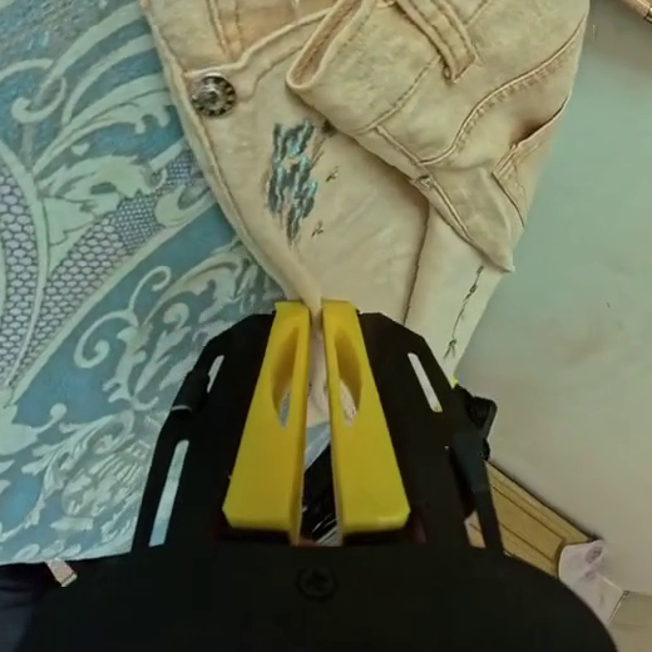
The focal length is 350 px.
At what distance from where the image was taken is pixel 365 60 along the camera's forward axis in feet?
0.417

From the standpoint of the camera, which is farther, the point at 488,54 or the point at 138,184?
the point at 488,54

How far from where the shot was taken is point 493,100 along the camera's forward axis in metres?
0.185

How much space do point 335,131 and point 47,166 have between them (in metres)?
0.141

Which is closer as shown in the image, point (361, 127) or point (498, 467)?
point (361, 127)

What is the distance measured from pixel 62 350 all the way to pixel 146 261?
5.4cm

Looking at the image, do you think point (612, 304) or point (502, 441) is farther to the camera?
point (502, 441)

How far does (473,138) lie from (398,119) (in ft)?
0.251

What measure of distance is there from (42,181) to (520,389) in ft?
6.022

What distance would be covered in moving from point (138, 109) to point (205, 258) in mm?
87

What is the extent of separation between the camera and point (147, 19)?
0.072m

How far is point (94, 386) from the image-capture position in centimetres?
15.5

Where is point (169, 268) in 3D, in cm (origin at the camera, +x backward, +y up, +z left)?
(-15.5, 2.7, 7.4)

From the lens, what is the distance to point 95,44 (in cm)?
6.6

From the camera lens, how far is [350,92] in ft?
0.445

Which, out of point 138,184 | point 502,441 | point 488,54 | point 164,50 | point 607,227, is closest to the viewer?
point 164,50

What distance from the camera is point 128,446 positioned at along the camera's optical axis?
215 millimetres

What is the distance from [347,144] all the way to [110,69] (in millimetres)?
140

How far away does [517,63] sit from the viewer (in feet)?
0.515

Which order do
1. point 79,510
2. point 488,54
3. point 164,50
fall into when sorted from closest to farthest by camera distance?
1. point 164,50
2. point 488,54
3. point 79,510

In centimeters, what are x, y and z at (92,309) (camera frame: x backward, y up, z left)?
(-12.8, 0.7, 9.8)

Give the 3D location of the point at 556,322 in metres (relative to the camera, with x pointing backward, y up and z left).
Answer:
(-1.155, 0.006, -0.860)

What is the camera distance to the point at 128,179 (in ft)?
0.353
